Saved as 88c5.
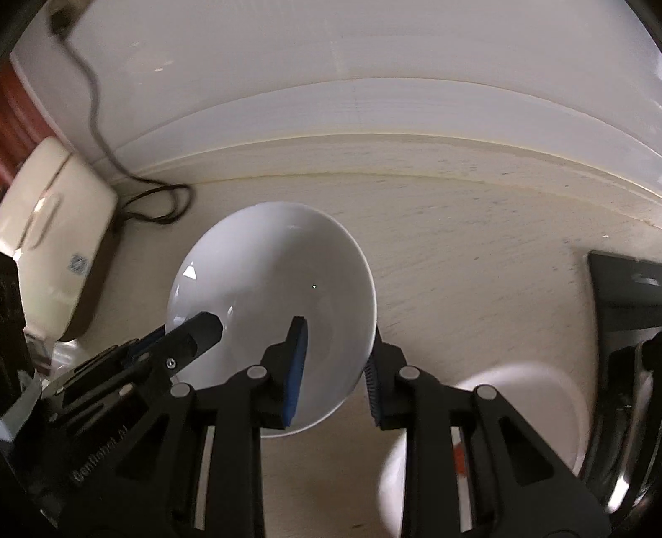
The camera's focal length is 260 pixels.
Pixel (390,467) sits 5 in from the camera.
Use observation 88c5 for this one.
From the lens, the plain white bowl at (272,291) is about 6 in away.
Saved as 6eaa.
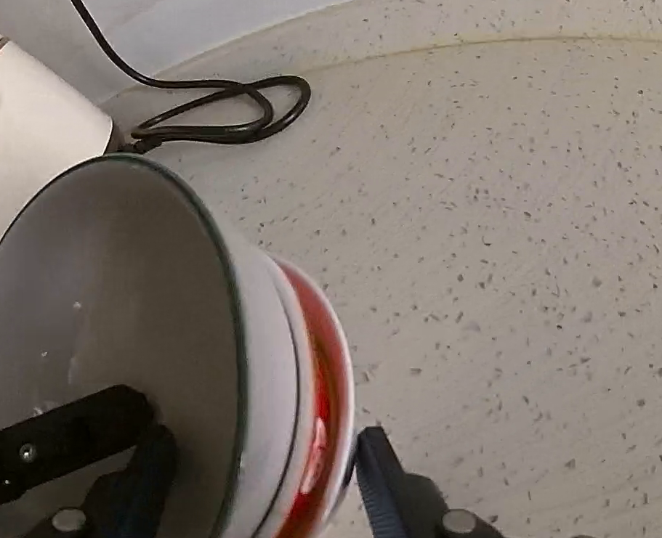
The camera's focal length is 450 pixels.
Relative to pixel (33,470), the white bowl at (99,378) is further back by 2 in.
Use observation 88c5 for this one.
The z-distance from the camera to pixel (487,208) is 8 in.
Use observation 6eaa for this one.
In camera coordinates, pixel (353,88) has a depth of 11 in.
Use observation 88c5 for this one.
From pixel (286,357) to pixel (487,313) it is 6 in.
